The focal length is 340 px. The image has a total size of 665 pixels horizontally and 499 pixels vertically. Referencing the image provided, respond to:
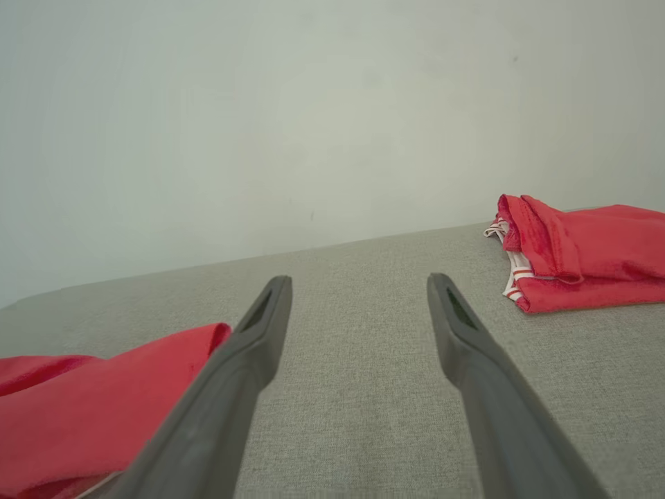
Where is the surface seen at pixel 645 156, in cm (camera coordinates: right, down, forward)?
(53.8, -16.3, 52.5)

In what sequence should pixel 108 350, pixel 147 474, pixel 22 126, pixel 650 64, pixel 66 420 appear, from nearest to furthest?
1. pixel 147 474
2. pixel 66 420
3. pixel 108 350
4. pixel 650 64
5. pixel 22 126

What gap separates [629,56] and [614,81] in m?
0.038

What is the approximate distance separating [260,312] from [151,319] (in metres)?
0.344

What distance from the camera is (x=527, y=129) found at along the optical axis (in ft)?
1.787

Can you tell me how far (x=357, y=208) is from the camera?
0.645 m

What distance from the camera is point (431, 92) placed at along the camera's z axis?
0.551 m

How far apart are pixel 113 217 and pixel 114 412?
0.609 m

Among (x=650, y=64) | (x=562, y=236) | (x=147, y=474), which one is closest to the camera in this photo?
(x=147, y=474)

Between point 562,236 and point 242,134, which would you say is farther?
point 242,134

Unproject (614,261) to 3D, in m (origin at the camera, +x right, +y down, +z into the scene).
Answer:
(0.231, 0.009, 0.250)

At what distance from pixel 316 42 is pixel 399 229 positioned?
1.101 feet

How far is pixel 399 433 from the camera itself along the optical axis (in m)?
0.197

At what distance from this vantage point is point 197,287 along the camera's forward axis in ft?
1.440

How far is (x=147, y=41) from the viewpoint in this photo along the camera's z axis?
595 millimetres

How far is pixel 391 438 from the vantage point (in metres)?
0.195

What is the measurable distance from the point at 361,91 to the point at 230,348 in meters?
0.566

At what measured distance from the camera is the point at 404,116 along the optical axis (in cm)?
57.0

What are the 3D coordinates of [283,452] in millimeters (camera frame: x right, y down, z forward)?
(-31, 127, 206)

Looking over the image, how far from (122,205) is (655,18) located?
96.6 cm

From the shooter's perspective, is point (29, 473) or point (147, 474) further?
point (29, 473)

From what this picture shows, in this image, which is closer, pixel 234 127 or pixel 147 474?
pixel 147 474

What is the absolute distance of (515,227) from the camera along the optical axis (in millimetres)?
332
